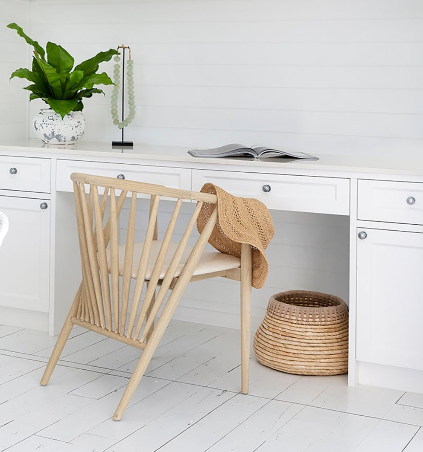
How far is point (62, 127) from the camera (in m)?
3.326
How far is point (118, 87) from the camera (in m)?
3.498
